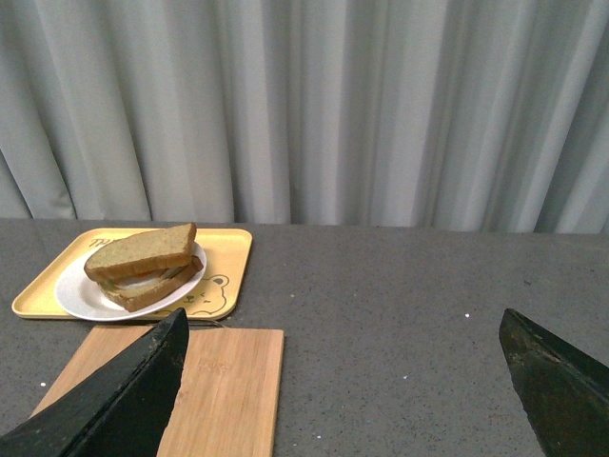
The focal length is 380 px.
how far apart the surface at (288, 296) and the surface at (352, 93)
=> 34.9 centimeters.
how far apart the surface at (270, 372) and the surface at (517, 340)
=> 34.7 centimeters.
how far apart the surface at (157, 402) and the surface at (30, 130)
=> 74.7 centimeters.
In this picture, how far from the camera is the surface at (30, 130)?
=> 64.7 centimeters.
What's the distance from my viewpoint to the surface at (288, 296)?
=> 54.6 centimeters.
